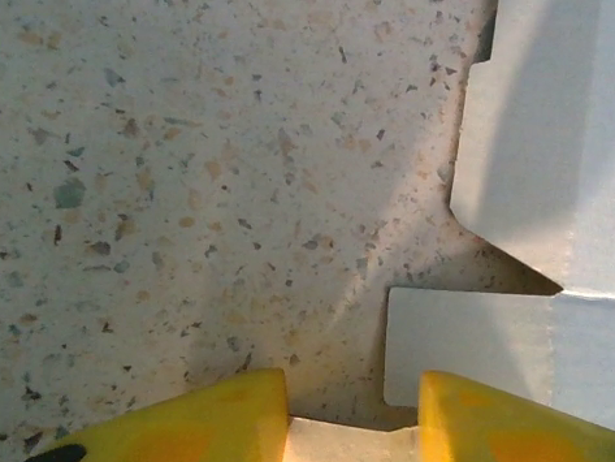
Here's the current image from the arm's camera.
From the viewpoint of this photo, the point at (x=471, y=384) is 8.2 centimeters away.
The point at (x=414, y=423) has a depth from the camera of 10.9 centimeters.
Measured in 3D, the distance from the point at (x=510, y=275) to the point at (x=471, y=384) is 4.3 centimeters.
The point at (x=113, y=238) has a depth from the camera of 8.7 centimeters.
From where the picture was taken, the point at (x=501, y=186) is about 10.8 centimeters away.
The camera is separated from the point at (x=510, y=275) by 11.7 centimeters.
